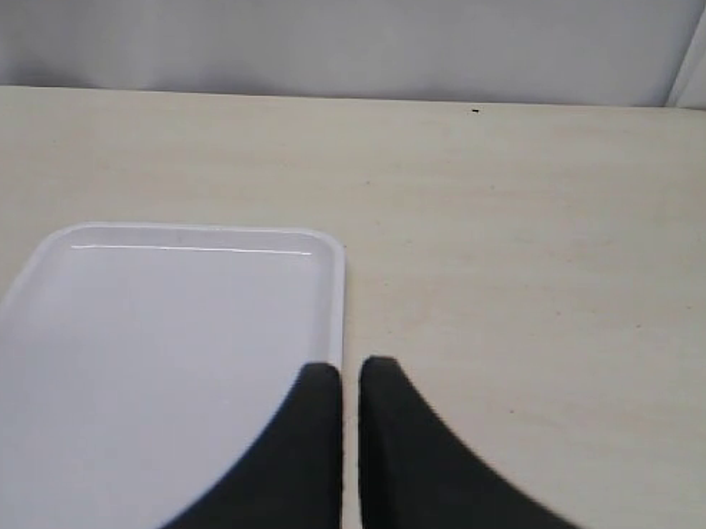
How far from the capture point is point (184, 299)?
1.384 ft

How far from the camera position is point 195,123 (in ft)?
2.04

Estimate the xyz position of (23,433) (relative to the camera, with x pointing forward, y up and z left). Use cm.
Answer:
(33.8, -8.2, 15.8)

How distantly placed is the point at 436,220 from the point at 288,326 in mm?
152

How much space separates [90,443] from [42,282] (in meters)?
0.13

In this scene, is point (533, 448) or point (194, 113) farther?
point (194, 113)

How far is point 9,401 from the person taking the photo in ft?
1.16

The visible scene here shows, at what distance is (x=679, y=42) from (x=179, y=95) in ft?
1.50

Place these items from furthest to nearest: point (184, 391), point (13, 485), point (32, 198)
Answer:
1. point (32, 198)
2. point (184, 391)
3. point (13, 485)

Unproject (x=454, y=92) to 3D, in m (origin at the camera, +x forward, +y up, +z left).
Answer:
(0.683, 0.166, -0.098)

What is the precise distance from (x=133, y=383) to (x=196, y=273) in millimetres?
96

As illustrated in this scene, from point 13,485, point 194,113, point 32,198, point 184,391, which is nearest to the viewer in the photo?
point 13,485

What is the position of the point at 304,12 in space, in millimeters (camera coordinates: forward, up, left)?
(645, 233, 45)

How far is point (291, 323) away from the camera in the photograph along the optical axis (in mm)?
408

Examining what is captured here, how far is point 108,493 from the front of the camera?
0.32 meters

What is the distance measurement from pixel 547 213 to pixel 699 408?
18.6 centimetres

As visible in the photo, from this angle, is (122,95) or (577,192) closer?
(577,192)

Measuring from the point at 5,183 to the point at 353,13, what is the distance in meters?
0.33

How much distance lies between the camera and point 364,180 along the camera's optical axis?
21.61 inches

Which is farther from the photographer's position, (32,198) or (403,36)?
(403,36)

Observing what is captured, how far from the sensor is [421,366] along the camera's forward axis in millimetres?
385

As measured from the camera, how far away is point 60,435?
1.109 feet

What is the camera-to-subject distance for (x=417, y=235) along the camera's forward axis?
1.602ft
